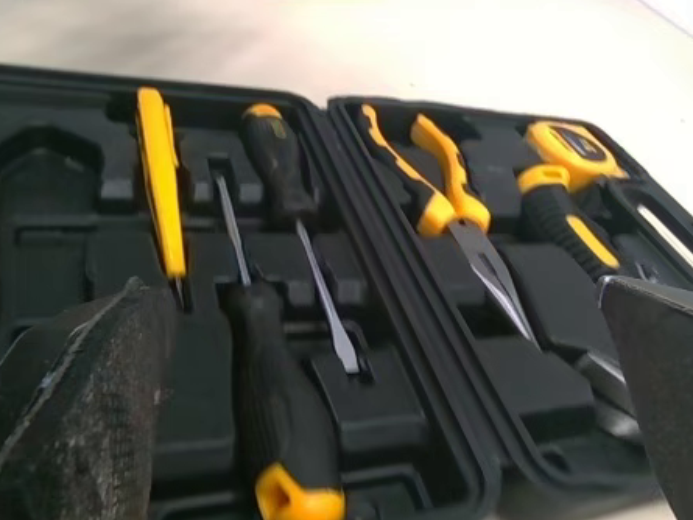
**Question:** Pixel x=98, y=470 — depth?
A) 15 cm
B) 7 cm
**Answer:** B)

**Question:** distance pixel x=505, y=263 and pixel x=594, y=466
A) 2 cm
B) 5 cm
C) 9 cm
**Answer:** C)

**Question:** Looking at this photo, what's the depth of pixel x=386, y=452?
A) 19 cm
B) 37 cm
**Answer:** A)

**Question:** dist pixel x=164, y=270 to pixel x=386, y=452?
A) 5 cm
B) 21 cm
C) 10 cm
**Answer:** C)

